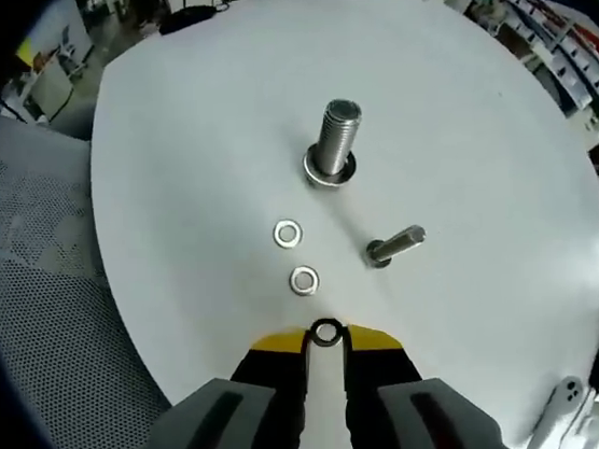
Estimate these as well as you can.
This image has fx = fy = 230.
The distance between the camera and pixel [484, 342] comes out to 12.9 cm.
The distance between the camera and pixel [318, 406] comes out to 11.9 cm.
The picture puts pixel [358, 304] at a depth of 14.1 cm.
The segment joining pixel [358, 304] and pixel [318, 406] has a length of 8.0 cm.
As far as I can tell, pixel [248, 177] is 16.6 cm from the camera.
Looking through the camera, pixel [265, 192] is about 16.3 cm away.
